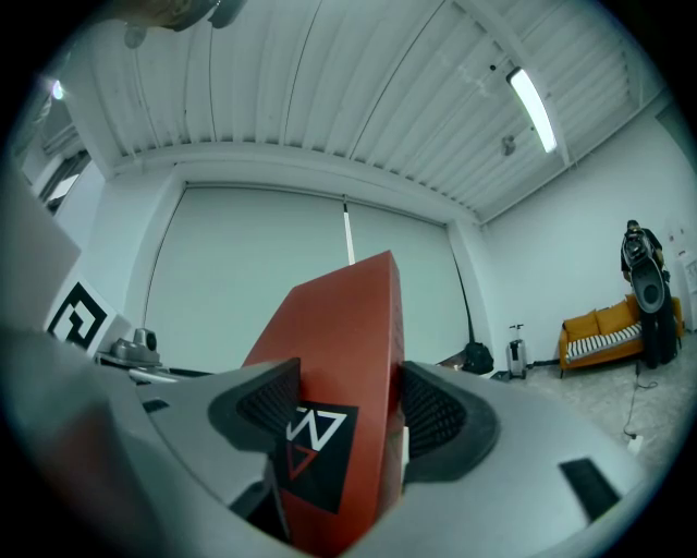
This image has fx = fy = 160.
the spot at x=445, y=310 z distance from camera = 183.9 cm
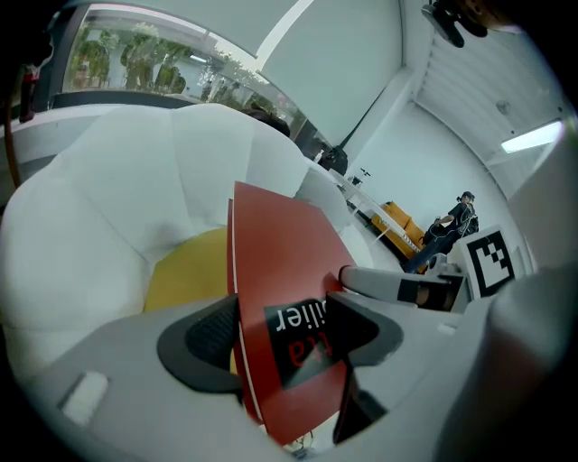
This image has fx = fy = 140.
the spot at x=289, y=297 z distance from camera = 11.4 cm
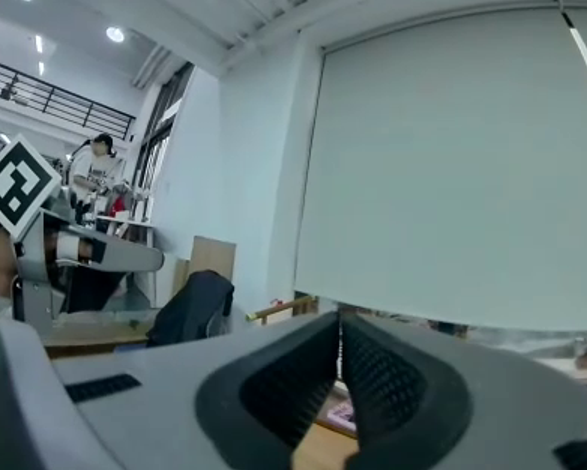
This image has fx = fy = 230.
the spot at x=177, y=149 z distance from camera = 256.0 cm
